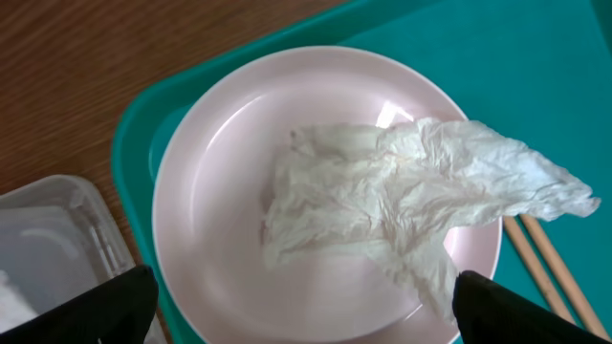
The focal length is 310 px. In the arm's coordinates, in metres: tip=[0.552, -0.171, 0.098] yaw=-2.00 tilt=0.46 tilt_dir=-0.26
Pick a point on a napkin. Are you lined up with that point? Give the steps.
Napkin: at (379, 186)
Spot straight below the gripper: (317, 228)
Error right in the picture ~ 0.035 m
Error up in the picture ~ 0.026 m
Picture right, in the arm's axes = (cos(yaw), sin(yaw)) = (cos(-2.00), sin(-2.00)) = (-0.416, -0.909)
Picture up, in the arm's axes = (-sin(yaw), cos(yaw)) = (0.909, -0.416)
Move = error right * picture right + error up * picture up = 0.035 * (-0.416, -0.909) + 0.026 * (0.909, -0.416) = (0.009, -0.043) m
Target = tip + move = (0.552, -0.171) + (0.009, -0.043) = (0.561, -0.214) m
Length of the move = sqrt(0.009**2 + (-0.043)**2) = 0.044 m
Lined up (within 0.02 m)? 0.044 >= 0.02, so no
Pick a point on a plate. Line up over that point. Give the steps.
Plate: at (326, 299)
Spot straight below the gripper: (317, 228)
Error right in the picture ~ 0.006 m
Error up in the picture ~ -0.044 m
Picture right, in the arm's axes = (cos(yaw), sin(yaw)) = (cos(-2.00), sin(-2.00)) = (-0.416, -0.909)
Picture up, in the arm's axes = (-sin(yaw), cos(yaw)) = (0.909, -0.416)
Move = error right * picture right + error up * picture up = 0.006 * (-0.416, -0.909) + (-0.044) * (0.909, -0.416) = (-0.042, 0.013) m
Target = tip + move = (0.552, -0.171) + (-0.042, 0.013) = (0.510, -0.158) m
Length of the move = sqrt((-0.042)**2 + 0.013**2) = 0.044 m
Lined up already (within 0.02 m)? 0.044 >= 0.02, so no
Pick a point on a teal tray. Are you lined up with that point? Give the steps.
Teal tray: at (513, 53)
Spot straight below the gripper: (317, 228)
Error right in the picture ~ 0.112 m
Error up in the picture ~ 0.104 m
Picture right, in the arm's axes = (cos(yaw), sin(yaw)) = (cos(-2.00), sin(-2.00)) = (-0.416, -0.909)
Picture up, in the arm's axes = (-sin(yaw), cos(yaw)) = (0.909, -0.416)
Move = error right * picture right + error up * picture up = 0.112 * (-0.416, -0.909) + 0.104 * (0.909, -0.416) = (0.048, -0.145) m
Target = tip + move = (0.552, -0.171) + (0.048, -0.145) = (0.600, -0.316) m
Length of the move = sqrt(0.048**2 + (-0.145)**2) = 0.153 m
Lined up (within 0.02 m)? 0.153 >= 0.02, so no
